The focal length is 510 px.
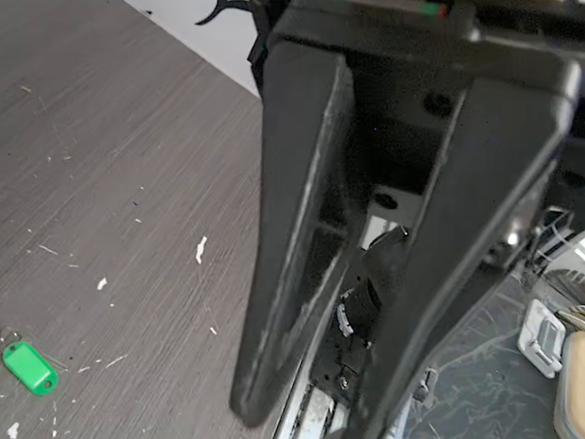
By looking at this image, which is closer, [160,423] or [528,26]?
[528,26]

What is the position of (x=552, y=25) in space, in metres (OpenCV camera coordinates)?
(0.060, -0.042, 0.114)

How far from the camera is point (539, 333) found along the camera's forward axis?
2.338ft

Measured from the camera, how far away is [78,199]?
523 mm

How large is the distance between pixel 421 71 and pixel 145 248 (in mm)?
455

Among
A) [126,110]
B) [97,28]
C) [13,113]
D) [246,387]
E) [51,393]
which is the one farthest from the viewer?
[97,28]

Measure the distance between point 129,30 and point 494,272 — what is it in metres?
0.688

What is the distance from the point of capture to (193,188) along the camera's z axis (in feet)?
1.974

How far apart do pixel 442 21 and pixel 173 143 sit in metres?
0.544

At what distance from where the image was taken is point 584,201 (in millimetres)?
142

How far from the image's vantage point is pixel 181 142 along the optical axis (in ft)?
2.084

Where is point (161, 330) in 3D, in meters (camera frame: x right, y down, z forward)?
(-0.124, 0.098, 0.487)

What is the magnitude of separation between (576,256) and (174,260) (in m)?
0.626

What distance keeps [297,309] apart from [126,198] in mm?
467

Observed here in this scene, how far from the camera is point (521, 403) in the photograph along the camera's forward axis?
25.19 inches

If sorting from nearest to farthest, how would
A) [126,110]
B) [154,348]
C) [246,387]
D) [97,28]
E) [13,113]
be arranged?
1. [246,387]
2. [154,348]
3. [13,113]
4. [126,110]
5. [97,28]

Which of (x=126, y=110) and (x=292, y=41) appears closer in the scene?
(x=292, y=41)

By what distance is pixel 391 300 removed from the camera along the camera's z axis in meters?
0.104

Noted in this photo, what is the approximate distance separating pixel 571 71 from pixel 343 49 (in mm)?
49

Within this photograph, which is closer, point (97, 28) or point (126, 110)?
point (126, 110)

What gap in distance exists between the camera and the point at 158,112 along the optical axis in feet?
2.118

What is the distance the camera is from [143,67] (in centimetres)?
68.1

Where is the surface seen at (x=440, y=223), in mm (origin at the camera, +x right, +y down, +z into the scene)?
(31, 1, 103)
